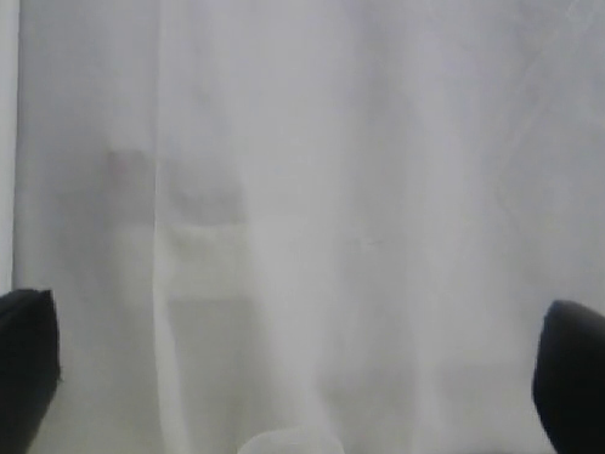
The white curtain at 345,185 from the spot at 427,355, distance? I need it in m. Answer in a sentence.
Answer: The distance of the white curtain at 345,185 from the spot at 427,355 is about 0.199 meters.
Estimate depth: the spot at 143,381. I need it in m. Answer in a sentence.
Answer: The range from the camera to the spot at 143,381 is 0.578 meters.
Can you tell how far the white curtain at 345,185 is from the camera? I need it in m. Answer in a sentence.
Answer: The distance from the camera to the white curtain at 345,185 comes out to 0.543 meters.
